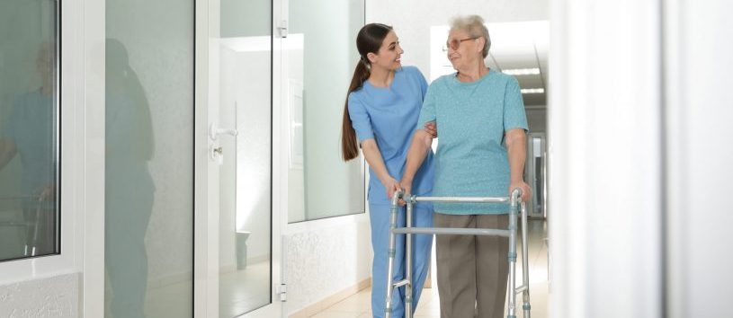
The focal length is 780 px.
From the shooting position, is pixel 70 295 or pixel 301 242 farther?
pixel 301 242

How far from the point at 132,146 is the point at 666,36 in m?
2.63

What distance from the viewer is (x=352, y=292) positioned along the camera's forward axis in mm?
5301

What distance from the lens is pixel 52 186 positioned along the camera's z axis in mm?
2260

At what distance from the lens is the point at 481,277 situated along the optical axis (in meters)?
2.64

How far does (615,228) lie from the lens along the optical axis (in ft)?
0.83

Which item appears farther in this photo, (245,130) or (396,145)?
(245,130)

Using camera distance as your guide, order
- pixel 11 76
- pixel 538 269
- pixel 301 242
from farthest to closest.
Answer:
pixel 538 269 > pixel 301 242 > pixel 11 76

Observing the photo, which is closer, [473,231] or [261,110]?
[473,231]

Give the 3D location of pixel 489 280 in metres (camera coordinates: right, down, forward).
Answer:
(0.42, 0.41, 2.62)

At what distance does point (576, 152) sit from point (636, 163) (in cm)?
2

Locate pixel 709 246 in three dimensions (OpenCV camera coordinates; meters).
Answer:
(0.10, 0.03, 0.24)

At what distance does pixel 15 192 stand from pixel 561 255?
2109 millimetres

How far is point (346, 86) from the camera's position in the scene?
17.6ft

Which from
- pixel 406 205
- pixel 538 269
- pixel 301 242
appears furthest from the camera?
pixel 538 269

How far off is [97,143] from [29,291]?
1.80ft

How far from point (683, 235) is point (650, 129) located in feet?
0.12

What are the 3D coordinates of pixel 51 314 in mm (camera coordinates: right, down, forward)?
(-882, 437, 2174)

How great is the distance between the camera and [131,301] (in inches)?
108

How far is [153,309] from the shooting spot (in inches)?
114

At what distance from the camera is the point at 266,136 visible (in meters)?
3.92

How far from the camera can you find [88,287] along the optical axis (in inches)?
94.3

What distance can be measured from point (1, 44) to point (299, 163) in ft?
8.19
